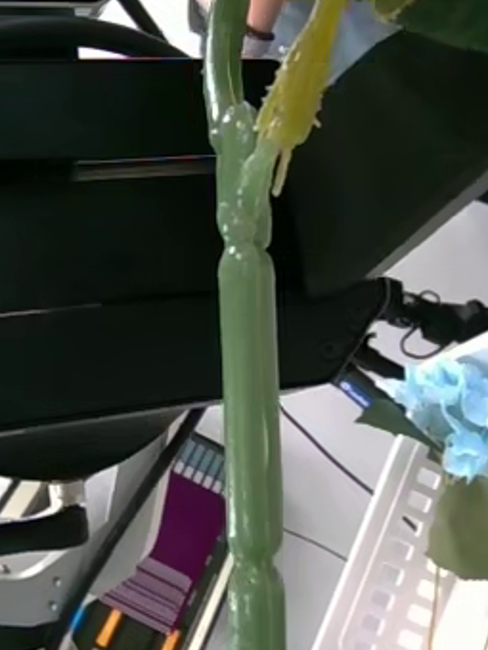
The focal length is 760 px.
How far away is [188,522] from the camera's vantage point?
6.691ft

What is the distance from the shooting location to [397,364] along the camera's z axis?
1.171 m

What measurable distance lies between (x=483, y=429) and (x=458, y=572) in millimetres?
126

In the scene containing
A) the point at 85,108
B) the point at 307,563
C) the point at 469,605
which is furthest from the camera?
the point at 307,563

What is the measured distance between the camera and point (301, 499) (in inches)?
88.19

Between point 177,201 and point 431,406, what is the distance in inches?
21.64

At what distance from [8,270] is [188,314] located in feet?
0.103

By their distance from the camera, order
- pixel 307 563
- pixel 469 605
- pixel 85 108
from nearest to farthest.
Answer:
pixel 85 108, pixel 469 605, pixel 307 563

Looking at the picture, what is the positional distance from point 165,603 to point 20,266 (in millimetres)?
1921

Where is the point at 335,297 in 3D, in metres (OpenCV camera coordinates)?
(0.017, -0.005, 0.139)

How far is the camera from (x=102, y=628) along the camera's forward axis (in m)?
1.831

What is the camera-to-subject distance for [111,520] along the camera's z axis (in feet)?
0.934

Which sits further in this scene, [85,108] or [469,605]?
[469,605]

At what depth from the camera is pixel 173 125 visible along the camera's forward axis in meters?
0.132

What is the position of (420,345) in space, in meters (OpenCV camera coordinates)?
(0.276, 0.032, 1.181)

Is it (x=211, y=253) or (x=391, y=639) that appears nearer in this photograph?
(x=211, y=253)

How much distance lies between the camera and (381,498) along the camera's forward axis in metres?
0.745

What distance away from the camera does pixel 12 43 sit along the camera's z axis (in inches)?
6.23

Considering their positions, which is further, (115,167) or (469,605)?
(469,605)

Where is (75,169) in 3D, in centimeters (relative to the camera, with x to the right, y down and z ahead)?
(-2.9, -2.7, 13.0)

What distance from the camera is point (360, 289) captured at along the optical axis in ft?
0.464

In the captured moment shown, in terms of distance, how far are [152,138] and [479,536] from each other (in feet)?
1.865
